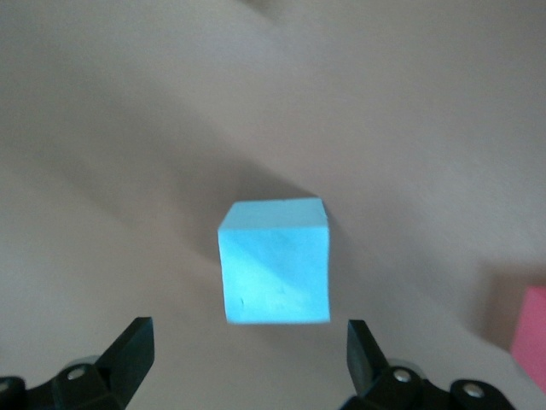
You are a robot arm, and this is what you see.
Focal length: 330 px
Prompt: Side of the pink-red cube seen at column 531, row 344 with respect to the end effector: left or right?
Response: right

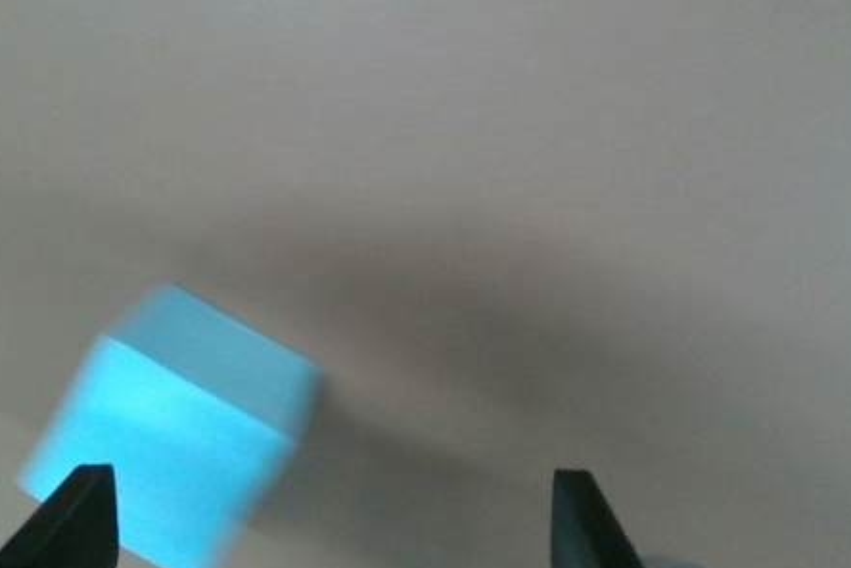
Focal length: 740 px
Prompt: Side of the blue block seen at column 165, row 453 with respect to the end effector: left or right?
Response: left

